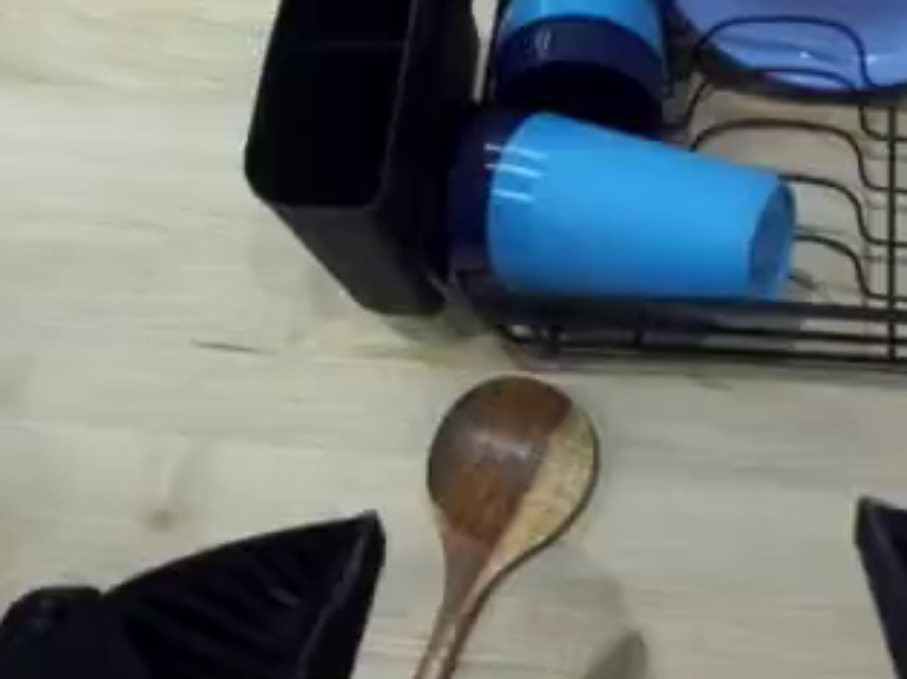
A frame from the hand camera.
[INFO] approx. length of the blue cup at pixel (597,211): 13 cm.
[INFO] the blue cup at pixel (597,211)_width: 6 cm.
[INFO] distance from the spoon at pixel (513,456) to the blue cup at pixel (597,211): 11 cm.
[INFO] range to the spoon: 45 cm.
